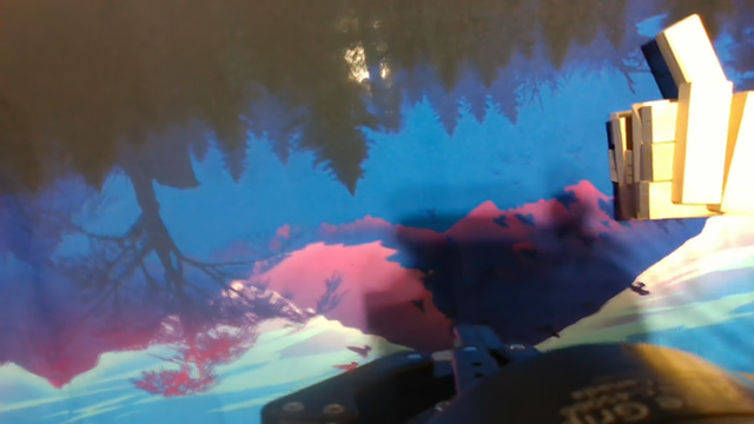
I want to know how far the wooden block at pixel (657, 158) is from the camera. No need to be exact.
Maybe 14 in.

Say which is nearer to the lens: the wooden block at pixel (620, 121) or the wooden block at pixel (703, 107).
The closer one is the wooden block at pixel (703, 107).

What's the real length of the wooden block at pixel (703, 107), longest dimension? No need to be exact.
I'd say 3 in.

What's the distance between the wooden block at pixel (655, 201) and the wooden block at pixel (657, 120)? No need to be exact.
Approximately 2 in.

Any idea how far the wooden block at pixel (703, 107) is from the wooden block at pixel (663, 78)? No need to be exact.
roughly 4 in

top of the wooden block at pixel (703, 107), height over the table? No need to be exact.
It reaches 3 in.

